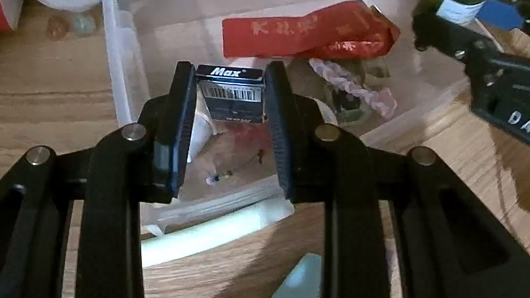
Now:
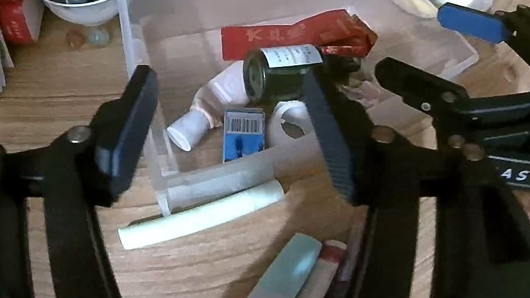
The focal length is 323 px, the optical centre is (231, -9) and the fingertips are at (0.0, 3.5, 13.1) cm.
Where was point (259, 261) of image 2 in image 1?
[265, 283]
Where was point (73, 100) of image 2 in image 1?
[56, 97]
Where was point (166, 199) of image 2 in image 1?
[156, 220]
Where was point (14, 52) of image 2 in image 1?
out of view
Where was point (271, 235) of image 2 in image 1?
[278, 254]
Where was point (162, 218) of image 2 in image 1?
[156, 239]
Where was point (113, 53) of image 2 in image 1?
[100, 43]
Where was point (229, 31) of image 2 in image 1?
[231, 23]
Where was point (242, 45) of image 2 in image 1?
[246, 39]
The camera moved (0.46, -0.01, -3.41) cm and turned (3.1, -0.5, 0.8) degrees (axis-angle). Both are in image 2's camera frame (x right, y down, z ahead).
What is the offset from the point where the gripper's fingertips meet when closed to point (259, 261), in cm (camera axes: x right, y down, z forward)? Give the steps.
In image 1: (265, 283)
Lens distortion: too large to triangulate
Depth ≈ 14.6 cm
Right of the camera ≈ 1.7 cm
Down from the camera ≈ 16.7 cm
Offset = (right, down, depth) - fingertips = (1.7, 16.7, 14.6) - (0.0, 3.5, 13.1) = (1.7, 13.2, 1.5) cm
Between the fingers? no
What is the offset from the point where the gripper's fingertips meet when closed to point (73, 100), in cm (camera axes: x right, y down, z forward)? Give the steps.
In image 1: (56, 97)
Lens distortion: significant, but it mostly cancels in the depth
Without the rotation = (56, 97) rotated by (-3.1, 0.5, -0.8) degrees = (58, 119)
Shift in y = 119 - 100 = 19 px
Pixels from centre = 119 - (-9) = 128 px
Depth = (focal length * move down - pixels from centre * move ahead) / shift = (323 * (-0.01) - 128 * (-3.41)) / 19 = (-3.23 - (-436.48)) / 19 = 433.25 / 19 = 22.8 cm
Right of the camera ≈ -12.8 cm
Down from the camera ≈ 8.8 cm
Offset = (right, down, depth) - fingertips = (-12.8, 8.8, 22.8) - (0.0, 3.5, 13.1) = (-12.8, 5.3, 9.7) cm
Between the fingers? no
